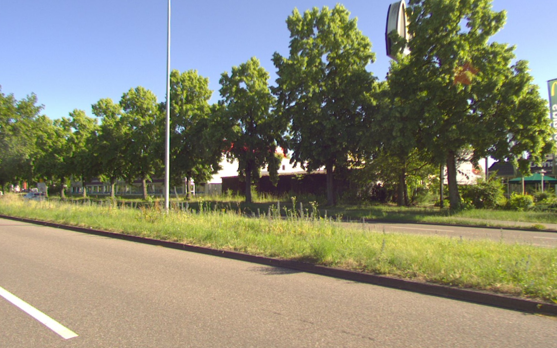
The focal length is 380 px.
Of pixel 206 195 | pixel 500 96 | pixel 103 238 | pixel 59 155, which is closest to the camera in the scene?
pixel 103 238

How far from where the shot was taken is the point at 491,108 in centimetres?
2205

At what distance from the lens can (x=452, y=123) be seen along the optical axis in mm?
22919

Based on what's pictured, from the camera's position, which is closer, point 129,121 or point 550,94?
point 550,94

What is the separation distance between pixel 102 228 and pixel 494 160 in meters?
20.6

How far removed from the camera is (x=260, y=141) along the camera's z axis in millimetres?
36052

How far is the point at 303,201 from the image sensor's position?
130 feet

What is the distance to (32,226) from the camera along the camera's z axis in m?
16.2

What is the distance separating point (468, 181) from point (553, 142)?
6478 mm

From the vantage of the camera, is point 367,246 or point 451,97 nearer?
point 367,246

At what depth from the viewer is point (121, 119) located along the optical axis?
48774 mm

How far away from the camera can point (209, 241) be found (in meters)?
9.10

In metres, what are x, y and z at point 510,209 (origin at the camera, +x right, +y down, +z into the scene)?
(17.31, 2.58, 28.51)

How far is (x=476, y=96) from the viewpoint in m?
22.6

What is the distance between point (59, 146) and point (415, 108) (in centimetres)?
6596

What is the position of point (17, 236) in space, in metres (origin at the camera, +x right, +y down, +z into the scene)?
(-8.74, 2.05, 12.70)

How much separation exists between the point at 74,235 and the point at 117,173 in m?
48.9

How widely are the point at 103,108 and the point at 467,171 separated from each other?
5049cm

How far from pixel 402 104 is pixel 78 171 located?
4890 centimetres

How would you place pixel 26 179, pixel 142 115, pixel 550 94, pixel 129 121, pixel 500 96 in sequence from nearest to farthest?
pixel 500 96 < pixel 550 94 < pixel 129 121 < pixel 142 115 < pixel 26 179

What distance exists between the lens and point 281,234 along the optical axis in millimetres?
9878

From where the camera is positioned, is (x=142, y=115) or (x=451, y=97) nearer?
(x=451, y=97)

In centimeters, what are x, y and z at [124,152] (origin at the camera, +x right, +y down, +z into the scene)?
(-2141, -295, 5316)
